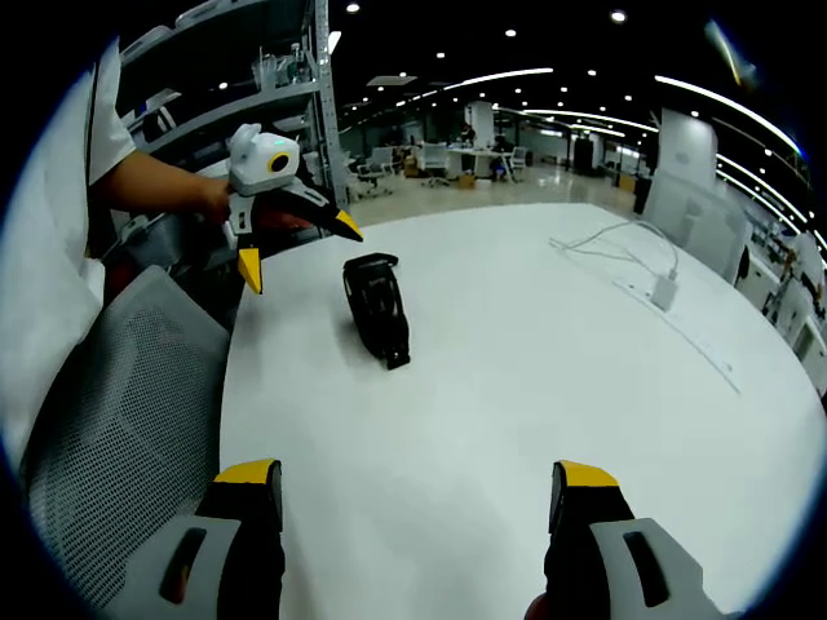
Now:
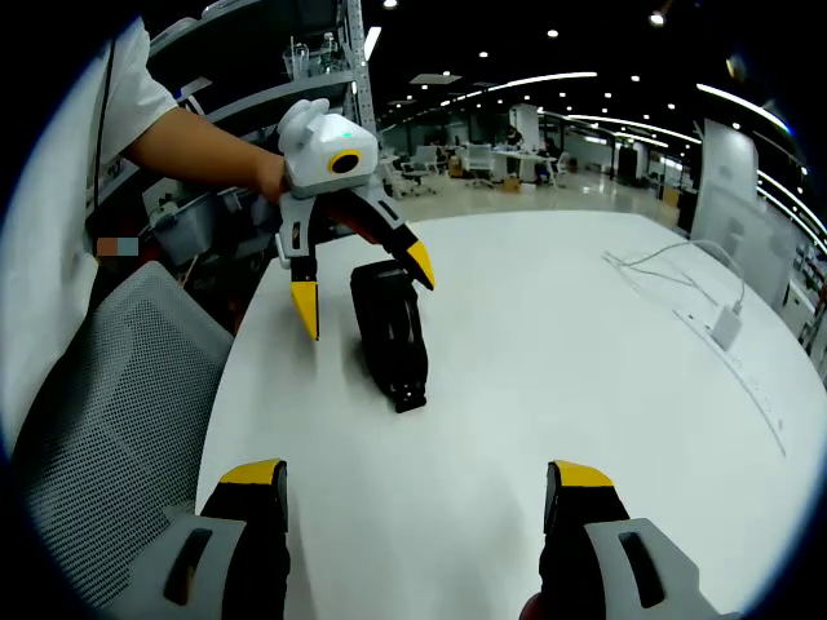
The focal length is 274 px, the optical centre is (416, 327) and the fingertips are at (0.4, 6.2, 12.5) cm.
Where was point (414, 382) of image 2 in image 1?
[399, 344]
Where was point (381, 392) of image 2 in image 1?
[373, 355]
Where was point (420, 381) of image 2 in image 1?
[404, 344]
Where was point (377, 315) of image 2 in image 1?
[368, 295]
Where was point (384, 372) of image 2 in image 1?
[376, 338]
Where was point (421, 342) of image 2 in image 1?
[403, 314]
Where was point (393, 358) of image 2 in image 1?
[382, 327]
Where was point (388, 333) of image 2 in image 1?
[379, 306]
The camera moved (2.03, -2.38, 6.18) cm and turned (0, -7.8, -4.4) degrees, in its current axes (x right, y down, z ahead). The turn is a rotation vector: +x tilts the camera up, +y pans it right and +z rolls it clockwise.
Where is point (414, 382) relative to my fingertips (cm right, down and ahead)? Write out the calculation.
Same point in image 1: (399, 344)
Lens distortion: small
Without the rotation = (399, 344) rotated by (0, 7.8, 4.4) degrees = (435, 344)
Disparity in y = 344 − 382 = -38 px
Pixels from centre = 344 − 327 = 17 px
Depth = (focal length × move down − pixels from centre × move ahead) ÷ disparity = (274 × (-2.38) − 17 × 6.18) ÷ (-38) = (-652.12 − 105.06) ÷ (-38) = -757.18 ÷ (-38) = 19.9 cm
Right of the camera = (x − centre x) × depth ÷ focal length = (414 − 416) × 19.9 ÷ 274 = -0.1 cm
Down from the camera = (y − centre y) × depth ÷ focal length = (382 − 327) × 19.9 ÷ 274 = 4.0 cm
Offset = (right, down, depth) − fingertips = (-0.1, 4.0, 19.9) − (0.4, 6.2, 12.5) = (-0.5, -2.2, 7.4) cm
Between the fingers? no
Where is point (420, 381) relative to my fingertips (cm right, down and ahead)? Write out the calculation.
Same point in image 1: (404, 344)
Lens distortion: small
Without the rotation = (404, 344) rotated by (0, 7.8, 4.4) degrees = (440, 345)
Disparity in y = 345 − 381 = -36 px
Pixels from centre = 345 − 327 = 18 px
Depth = (focal length × move down − pixels from centre × move ahead) ÷ disparity = (274 × (-2.38) − 18 × 6.18) ÷ (-36) = (-652.12 − 111.24) ÷ (-36) = -763.36 ÷ (-36) = 21.2 cm
Right of the camera = (x − centre x) × depth ÷ focal length = (420 − 416) × 21.2 ÷ 274 = 0.3 cm
Down from the camera = (y − centre y) × depth ÷ focal length = (381 − 327) × 21.2 ÷ 274 = 4.2 cm
Offset = (right, down, depth) − fingertips = (0.3, 4.2, 21.2) − (0.4, 6.2, 12.5) = (-0.1, -2.0, 8.7) cm
Between the fingers? no
